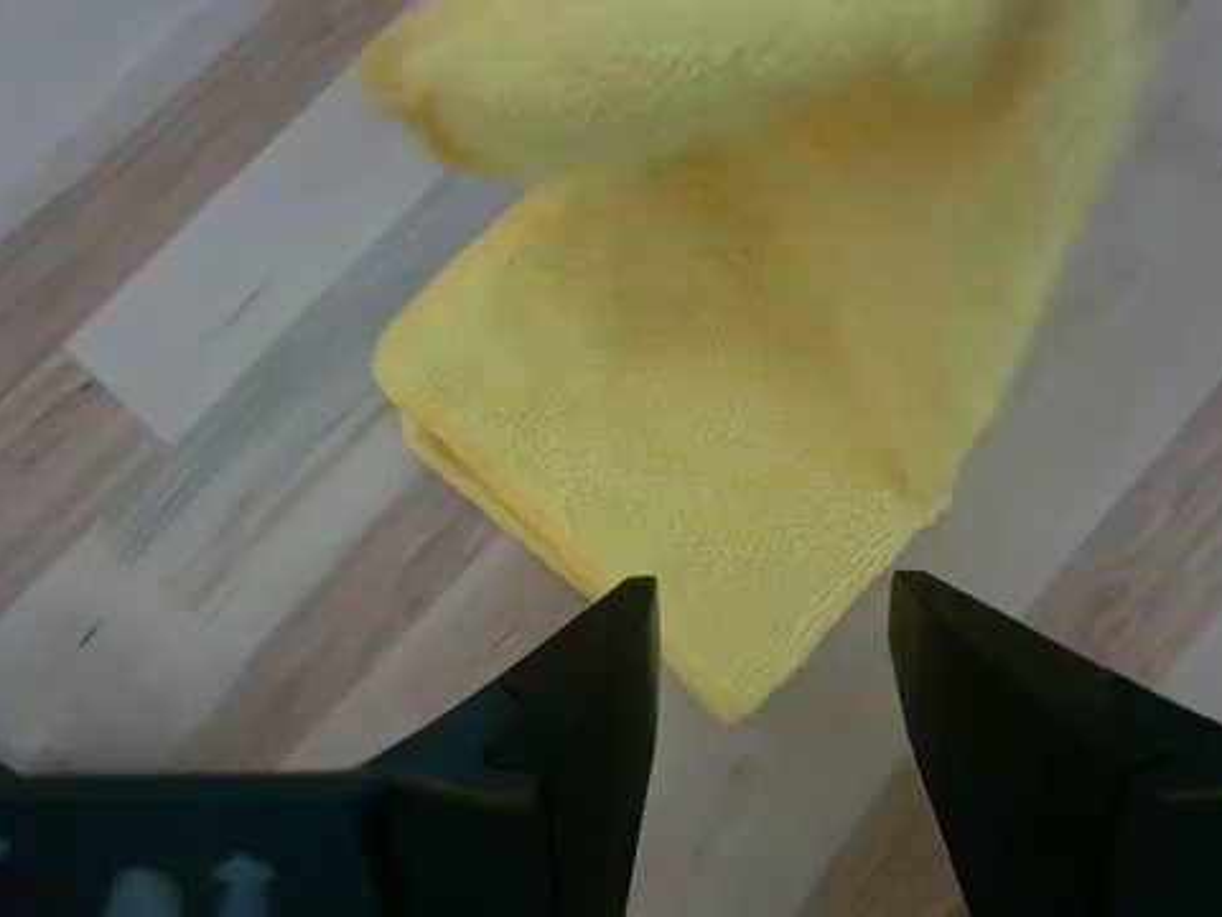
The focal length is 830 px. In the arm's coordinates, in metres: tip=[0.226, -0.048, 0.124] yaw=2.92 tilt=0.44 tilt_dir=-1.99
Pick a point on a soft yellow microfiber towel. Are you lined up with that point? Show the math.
Soft yellow microfiber towel: pixel (696, 368)
Going straight down, the gripper lands at: (692, 571)
Error right in the image ≈ 0.002 m
Error up in the image ≈ 0.060 m
Image right, in the arm's axes = (cos(yaw), sin(yaw)) = (cos(2.92), sin(2.92)) = (-0.976, 0.220)
Image up, in the arm's axes = (-sin(yaw), cos(yaw)) = (-0.220, -0.976)
Move = error right × image right + error up × image up = 0.002 × (-0.976, 0.220) + 0.060 × (-0.220, -0.976) = (-0.015, -0.058) m
New position = tip + move = (0.226, -0.048) + (-0.015, -0.058) = (0.211, -0.106) m
Length of the move = √((-0.015)² + (-0.058)²) = 0.060 m
Lined up (within 0.02 m)? 0.060 ≥ 0.02, so no
